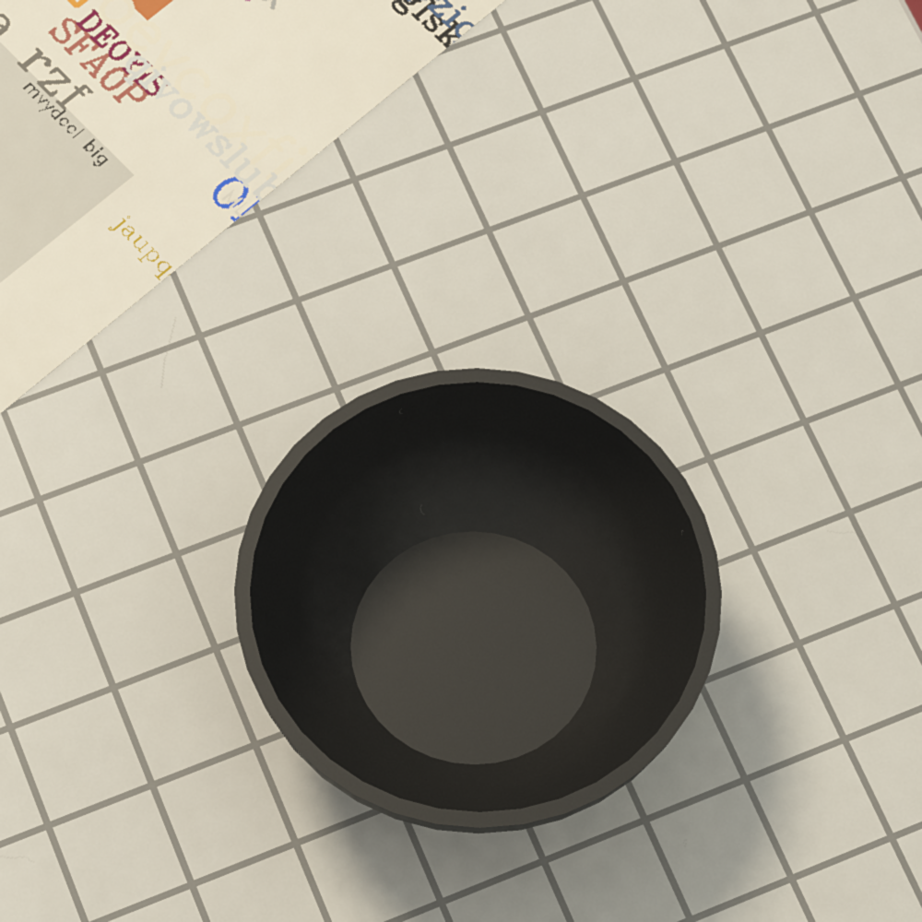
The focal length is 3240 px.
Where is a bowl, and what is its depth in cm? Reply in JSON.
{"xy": [478, 599], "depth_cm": 65.7}
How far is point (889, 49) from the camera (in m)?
0.71
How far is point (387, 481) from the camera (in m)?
0.66
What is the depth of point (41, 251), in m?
0.69
